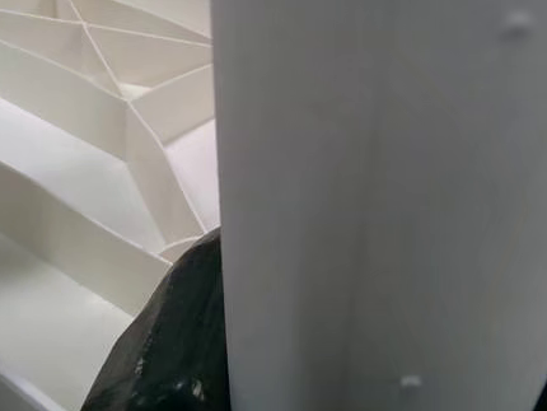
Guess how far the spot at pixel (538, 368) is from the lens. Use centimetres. 5.4 centimetres
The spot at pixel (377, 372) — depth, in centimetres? 5.4 centimetres
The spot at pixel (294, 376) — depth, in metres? 0.057 metres
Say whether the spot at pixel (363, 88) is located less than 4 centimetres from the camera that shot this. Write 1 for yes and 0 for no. 0
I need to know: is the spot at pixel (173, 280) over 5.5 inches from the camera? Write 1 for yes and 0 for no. 0
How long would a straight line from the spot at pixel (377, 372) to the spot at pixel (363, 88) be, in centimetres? 2.9 centimetres
